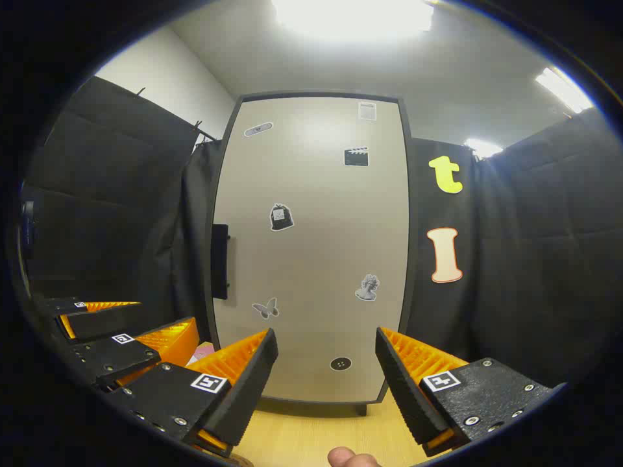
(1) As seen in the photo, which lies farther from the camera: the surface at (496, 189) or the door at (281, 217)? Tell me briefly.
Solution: Looks like the surface at (496, 189).
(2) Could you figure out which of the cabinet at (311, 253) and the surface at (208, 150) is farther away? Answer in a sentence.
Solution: The surface at (208, 150) is the farther one.
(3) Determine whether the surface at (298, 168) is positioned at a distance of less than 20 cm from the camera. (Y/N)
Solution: N.
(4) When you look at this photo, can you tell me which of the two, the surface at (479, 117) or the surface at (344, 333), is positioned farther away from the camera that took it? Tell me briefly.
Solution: Farther: the surface at (479, 117)
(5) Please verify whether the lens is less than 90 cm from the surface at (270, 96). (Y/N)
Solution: Y.
